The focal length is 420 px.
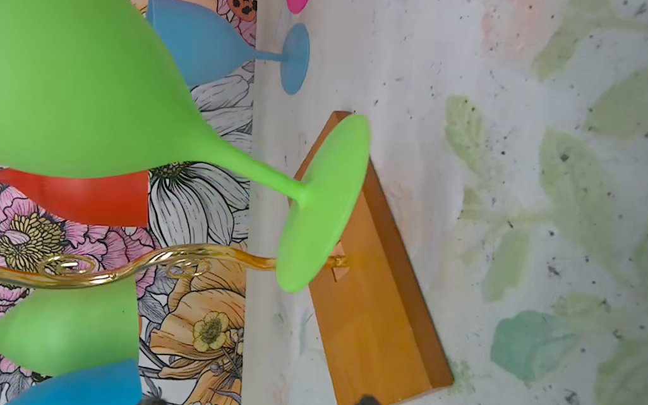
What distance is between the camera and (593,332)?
218 mm

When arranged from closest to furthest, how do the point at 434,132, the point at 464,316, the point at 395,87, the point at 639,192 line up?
the point at 639,192
the point at 464,316
the point at 434,132
the point at 395,87

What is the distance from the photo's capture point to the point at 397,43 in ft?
1.09

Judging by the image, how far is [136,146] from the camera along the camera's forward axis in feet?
0.47

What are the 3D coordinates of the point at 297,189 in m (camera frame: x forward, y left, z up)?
(0.174, 0.012, 0.006)

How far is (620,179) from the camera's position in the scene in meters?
0.21

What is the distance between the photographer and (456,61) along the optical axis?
28.4 cm

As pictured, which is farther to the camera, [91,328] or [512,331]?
[91,328]

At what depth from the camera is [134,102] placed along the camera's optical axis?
136mm

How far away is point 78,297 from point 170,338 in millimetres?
338

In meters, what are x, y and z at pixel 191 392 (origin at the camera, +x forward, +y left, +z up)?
(0.654, 0.212, -0.275)

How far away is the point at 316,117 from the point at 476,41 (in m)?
0.20

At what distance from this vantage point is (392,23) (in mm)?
337

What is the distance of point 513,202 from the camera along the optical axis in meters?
0.25

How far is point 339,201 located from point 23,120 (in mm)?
109

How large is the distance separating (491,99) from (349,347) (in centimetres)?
20.2

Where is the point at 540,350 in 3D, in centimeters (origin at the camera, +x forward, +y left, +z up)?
(23.9, -10.6, -6.9)

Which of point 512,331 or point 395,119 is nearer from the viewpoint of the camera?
point 512,331

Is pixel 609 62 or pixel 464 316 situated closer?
pixel 609 62

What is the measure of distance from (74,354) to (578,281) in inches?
12.86

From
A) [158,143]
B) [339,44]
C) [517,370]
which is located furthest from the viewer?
[339,44]

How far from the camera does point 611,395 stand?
21.3 cm

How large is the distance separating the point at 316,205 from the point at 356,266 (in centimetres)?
18.3
